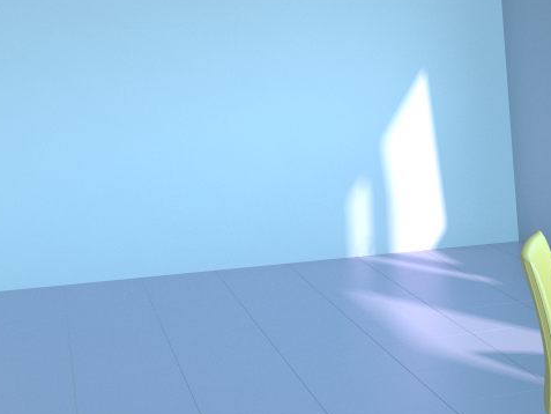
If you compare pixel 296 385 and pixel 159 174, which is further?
pixel 159 174

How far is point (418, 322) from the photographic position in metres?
4.29

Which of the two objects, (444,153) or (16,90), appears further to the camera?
(444,153)

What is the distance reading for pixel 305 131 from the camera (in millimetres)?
5522

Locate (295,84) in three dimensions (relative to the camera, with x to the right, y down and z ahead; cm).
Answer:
(11, -65, 550)

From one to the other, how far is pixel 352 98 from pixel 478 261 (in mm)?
1116

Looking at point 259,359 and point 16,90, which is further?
point 16,90

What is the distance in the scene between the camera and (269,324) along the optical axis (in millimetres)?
4412

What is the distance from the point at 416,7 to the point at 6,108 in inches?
87.5

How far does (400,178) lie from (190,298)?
1.42m

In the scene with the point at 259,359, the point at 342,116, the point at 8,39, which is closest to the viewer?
the point at 259,359

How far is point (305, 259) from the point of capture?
5.60 metres

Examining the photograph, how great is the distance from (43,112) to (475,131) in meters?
2.32

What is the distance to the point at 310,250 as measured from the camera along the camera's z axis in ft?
18.4

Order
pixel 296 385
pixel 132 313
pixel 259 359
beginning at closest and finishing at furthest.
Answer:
pixel 296 385
pixel 259 359
pixel 132 313

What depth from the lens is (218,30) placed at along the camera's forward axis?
5420 mm

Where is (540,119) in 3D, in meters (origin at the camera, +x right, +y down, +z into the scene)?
(1.41, -0.47, 5.40)

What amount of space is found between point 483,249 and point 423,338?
5.55 ft

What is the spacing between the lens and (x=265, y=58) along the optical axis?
5.47m

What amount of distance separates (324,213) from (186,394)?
7.05ft

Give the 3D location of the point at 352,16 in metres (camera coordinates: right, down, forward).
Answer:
(0.42, -1.03, 5.57)

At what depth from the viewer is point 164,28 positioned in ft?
17.6

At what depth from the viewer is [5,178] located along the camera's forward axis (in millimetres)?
5283
